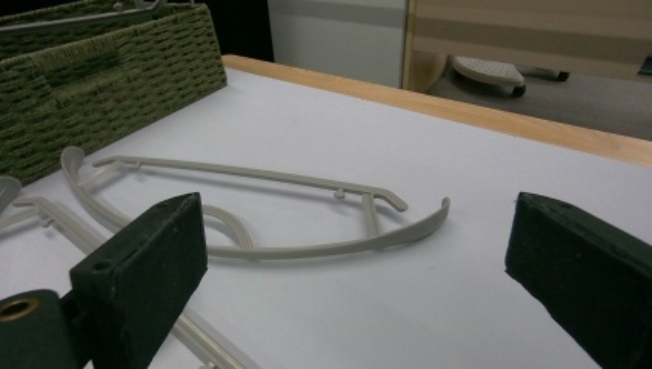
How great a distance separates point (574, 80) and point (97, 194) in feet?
7.210

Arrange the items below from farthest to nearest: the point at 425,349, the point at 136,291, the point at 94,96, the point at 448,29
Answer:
the point at 448,29 > the point at 94,96 > the point at 425,349 > the point at 136,291

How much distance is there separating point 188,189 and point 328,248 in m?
0.173

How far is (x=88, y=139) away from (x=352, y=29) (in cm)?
135.1

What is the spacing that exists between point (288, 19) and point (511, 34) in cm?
101.4

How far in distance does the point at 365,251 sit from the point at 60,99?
0.372m

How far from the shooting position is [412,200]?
312mm

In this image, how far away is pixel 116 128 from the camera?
0.423 m

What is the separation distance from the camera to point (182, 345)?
22.0 centimetres

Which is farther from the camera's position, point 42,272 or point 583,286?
point 42,272

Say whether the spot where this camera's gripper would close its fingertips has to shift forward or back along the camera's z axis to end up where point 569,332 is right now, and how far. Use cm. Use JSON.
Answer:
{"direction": "back", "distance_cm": 3.7}

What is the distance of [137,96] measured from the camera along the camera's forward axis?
0.434 metres

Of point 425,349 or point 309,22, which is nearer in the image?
point 425,349

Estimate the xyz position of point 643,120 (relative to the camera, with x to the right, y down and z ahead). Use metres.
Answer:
(1.378, -0.276, 1.441)

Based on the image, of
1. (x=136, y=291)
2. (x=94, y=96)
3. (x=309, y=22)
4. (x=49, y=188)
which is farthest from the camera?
(x=309, y=22)

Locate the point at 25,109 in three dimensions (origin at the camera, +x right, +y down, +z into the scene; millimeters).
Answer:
(-314, -78, 348)

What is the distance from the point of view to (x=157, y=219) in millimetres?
75

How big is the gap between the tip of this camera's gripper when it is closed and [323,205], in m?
0.204

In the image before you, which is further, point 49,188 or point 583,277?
point 49,188

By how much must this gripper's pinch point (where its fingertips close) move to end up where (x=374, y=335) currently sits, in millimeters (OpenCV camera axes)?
(23, 92, 104)

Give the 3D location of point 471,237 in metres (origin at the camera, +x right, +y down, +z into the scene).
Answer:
(0.120, 0.044, 0.274)

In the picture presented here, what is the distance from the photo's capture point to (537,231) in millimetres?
82

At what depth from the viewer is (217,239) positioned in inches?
11.48

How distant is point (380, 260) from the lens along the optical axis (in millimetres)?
262

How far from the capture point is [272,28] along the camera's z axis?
68.92 inches

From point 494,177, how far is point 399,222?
0.115 m

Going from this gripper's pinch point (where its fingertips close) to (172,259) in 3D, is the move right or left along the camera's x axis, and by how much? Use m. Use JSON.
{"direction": "left", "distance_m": 0.043}
